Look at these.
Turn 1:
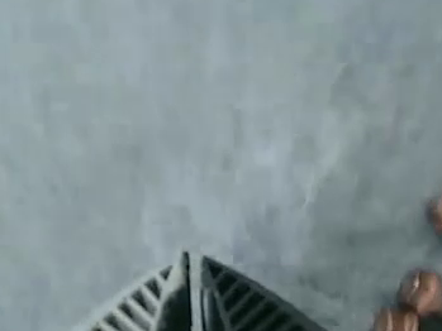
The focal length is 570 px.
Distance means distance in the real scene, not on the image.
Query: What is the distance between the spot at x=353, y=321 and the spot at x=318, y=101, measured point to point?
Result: 3.7 in.
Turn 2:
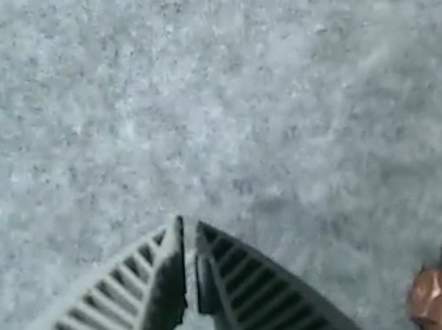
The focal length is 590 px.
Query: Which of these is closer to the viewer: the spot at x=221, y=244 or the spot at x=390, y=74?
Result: The spot at x=221, y=244.
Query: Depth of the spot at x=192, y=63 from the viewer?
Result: 7.0 in.
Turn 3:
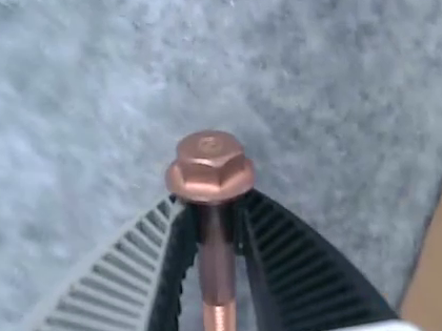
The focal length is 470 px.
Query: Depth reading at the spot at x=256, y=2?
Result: 5.6 in.
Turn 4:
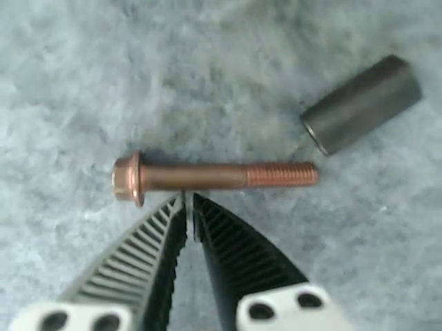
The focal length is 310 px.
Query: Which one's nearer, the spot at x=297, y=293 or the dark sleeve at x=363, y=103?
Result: The spot at x=297, y=293.
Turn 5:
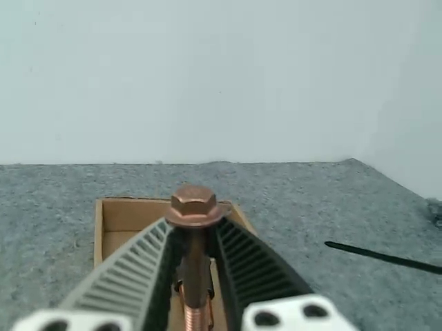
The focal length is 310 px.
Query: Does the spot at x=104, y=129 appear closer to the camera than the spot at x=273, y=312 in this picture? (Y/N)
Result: N.
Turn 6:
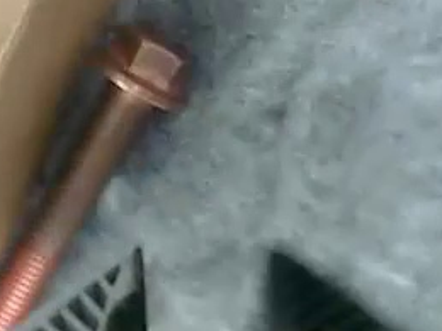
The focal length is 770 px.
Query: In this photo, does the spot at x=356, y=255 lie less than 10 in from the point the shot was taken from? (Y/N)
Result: Y.
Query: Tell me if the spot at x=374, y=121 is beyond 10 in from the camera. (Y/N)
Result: N.
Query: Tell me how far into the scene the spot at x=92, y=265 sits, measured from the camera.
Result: 6.3 in.
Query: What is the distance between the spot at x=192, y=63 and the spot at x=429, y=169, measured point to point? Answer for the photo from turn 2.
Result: 3.1 in.
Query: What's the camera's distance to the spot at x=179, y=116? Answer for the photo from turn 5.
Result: 19.5 in.
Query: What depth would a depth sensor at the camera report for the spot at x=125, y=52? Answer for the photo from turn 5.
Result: 16.1 in.
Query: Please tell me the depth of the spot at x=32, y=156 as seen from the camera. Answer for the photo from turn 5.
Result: 16.4 in.
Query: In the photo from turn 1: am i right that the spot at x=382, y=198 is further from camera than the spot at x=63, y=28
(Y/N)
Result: N.
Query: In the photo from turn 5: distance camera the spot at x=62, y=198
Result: 14.3 in.
